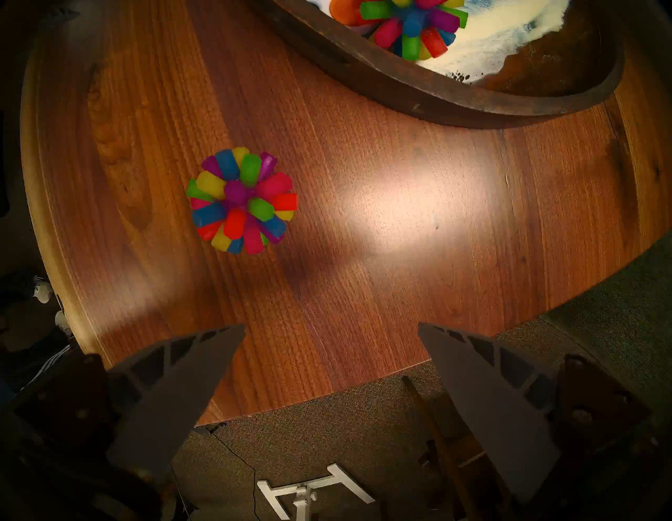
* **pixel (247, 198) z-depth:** 15.6 centimetres.
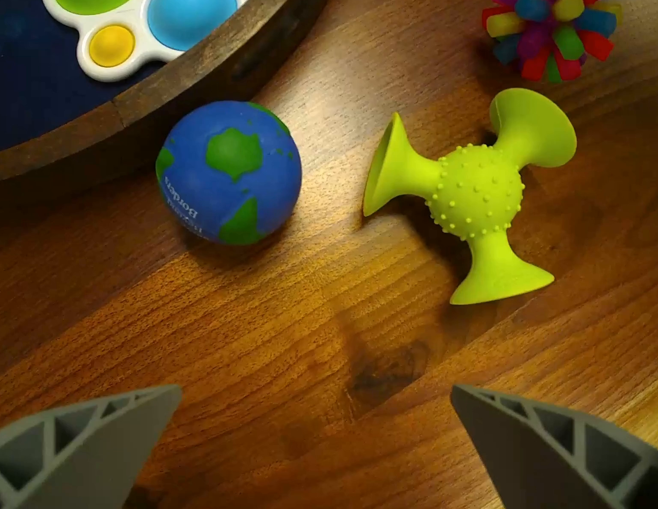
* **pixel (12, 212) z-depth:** 21.1 centimetres.
